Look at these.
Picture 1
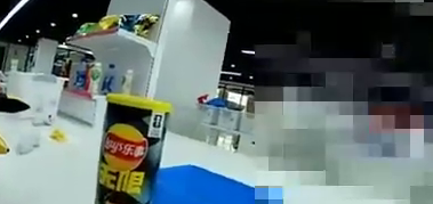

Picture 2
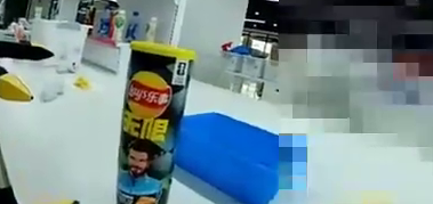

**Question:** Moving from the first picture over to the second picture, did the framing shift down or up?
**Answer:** Down

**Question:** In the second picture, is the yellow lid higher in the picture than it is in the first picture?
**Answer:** Yes

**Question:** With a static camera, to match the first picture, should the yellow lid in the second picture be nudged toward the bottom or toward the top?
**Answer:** Toward the bottom

